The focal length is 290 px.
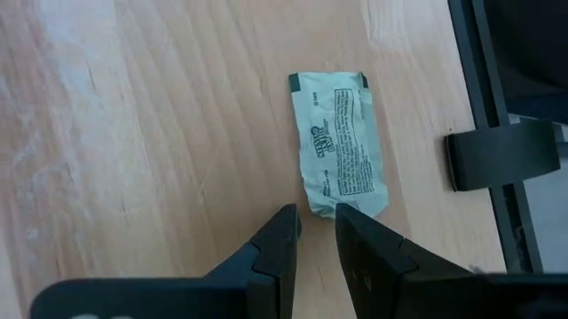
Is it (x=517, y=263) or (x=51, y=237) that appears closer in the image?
(x=51, y=237)

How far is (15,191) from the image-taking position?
91 mm

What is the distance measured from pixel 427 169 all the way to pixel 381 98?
3.6 cm

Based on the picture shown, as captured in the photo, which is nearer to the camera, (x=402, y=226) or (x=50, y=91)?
(x=50, y=91)

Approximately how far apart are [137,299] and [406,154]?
11.1 cm

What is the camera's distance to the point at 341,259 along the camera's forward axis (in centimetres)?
9.7

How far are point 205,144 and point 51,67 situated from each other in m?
0.056

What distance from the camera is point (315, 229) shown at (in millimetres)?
111

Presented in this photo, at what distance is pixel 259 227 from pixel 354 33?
0.284ft

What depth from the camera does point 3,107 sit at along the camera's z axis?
0.091 meters

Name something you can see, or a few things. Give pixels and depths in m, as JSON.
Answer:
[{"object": "black bracket", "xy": [501, 154], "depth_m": 0.121}]

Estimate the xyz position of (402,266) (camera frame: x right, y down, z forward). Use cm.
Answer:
(2.5, 2.2, 6.1)

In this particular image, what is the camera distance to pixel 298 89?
110 millimetres

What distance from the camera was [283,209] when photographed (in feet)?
0.329

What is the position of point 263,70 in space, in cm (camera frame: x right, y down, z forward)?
(-0.9, -3.5, 10.9)

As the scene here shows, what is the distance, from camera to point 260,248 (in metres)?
0.070

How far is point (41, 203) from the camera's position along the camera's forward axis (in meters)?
0.093

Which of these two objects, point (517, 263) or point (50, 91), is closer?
point (50, 91)
